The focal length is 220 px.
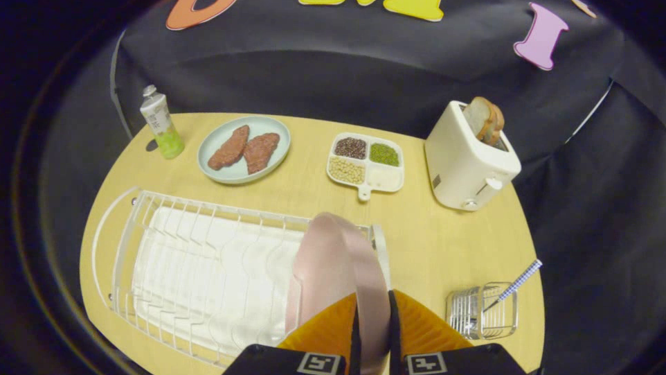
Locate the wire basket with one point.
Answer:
(481,312)

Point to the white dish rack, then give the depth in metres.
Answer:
(204, 271), 0.300 metres

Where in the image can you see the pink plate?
(336,264)

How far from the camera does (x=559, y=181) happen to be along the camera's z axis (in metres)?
0.529

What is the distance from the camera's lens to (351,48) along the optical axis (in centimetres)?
45.3

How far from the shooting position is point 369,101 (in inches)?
23.01

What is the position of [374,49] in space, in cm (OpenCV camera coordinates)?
(7.8, -39.9, 44.8)

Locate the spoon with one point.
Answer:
(514, 285)

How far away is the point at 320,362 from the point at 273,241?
1.015 ft

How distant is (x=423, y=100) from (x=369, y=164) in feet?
0.957

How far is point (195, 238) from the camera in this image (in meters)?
0.334

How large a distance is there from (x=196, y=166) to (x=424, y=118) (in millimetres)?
631

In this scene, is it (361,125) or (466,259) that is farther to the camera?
(361,125)

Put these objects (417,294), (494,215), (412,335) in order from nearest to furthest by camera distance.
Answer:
(412,335) → (417,294) → (494,215)

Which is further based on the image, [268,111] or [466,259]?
[268,111]

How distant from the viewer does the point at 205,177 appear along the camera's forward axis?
1.406ft

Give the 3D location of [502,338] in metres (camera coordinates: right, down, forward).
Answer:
(0.307, 0.331, 0.230)

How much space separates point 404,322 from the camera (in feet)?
0.295

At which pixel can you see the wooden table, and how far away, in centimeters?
(439, 243), 38.6 centimeters

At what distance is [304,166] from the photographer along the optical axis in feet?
1.550

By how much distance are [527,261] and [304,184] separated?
55.6 cm

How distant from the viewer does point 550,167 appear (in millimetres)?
588
